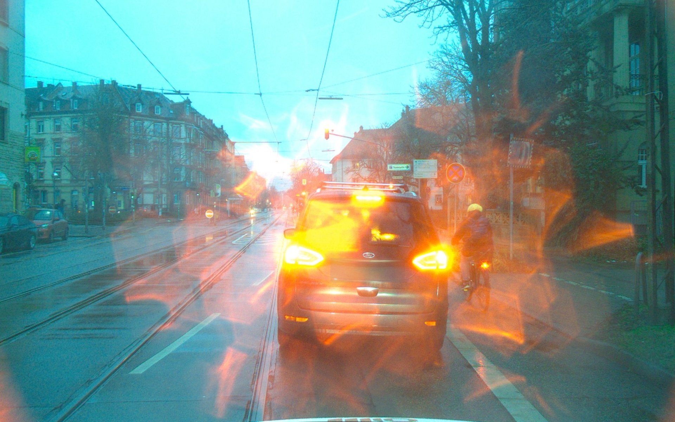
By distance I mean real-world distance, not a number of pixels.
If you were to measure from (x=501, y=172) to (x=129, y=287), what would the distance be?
1316 cm

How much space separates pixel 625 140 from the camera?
72.5 feet

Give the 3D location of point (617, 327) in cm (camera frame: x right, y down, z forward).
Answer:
(358, 149, 740)

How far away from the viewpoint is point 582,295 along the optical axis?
1049cm

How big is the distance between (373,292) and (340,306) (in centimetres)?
34

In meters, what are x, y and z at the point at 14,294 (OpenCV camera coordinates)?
(-5.91, 1.50, 10.21)

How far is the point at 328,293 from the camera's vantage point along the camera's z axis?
219 inches

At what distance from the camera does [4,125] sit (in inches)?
1382

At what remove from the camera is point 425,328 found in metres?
5.54

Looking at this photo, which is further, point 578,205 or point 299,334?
point 578,205

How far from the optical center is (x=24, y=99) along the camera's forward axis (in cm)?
3717

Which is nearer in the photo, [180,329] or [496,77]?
[180,329]

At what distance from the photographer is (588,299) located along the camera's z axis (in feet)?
32.7

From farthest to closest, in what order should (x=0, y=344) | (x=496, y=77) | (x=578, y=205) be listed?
(x=496, y=77)
(x=578, y=205)
(x=0, y=344)

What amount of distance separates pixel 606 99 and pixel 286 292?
18658mm

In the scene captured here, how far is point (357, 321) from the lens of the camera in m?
5.43

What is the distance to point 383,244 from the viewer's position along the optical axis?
5565 mm

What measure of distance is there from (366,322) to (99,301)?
19.2 feet

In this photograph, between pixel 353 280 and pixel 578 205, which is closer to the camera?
pixel 353 280

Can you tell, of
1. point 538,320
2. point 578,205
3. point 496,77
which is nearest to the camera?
point 538,320

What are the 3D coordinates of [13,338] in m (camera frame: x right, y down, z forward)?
(-3.95, 1.49, 6.80)

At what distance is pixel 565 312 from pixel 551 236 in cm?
1251

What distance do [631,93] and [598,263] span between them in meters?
12.7
